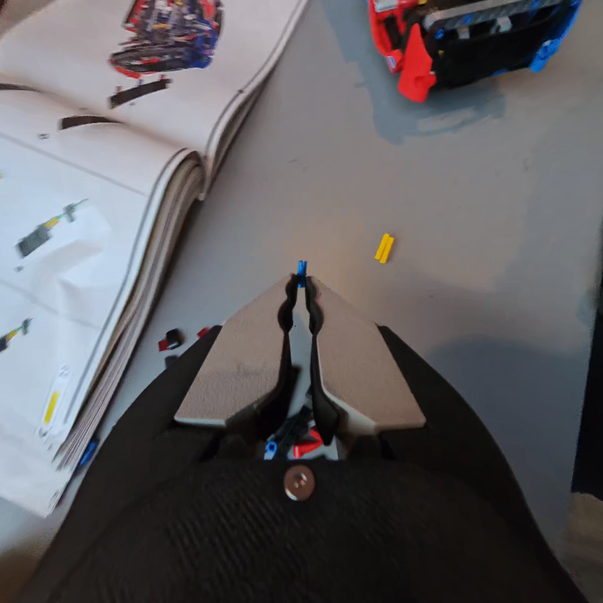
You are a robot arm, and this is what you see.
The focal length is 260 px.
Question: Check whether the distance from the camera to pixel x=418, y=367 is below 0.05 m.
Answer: nope

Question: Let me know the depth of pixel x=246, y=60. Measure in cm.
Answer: 23.2 cm

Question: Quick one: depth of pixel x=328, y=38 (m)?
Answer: 0.244 m

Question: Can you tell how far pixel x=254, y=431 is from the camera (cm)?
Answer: 6.9 cm

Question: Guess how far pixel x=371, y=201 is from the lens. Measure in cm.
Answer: 22.5 cm

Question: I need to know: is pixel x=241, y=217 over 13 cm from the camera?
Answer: yep

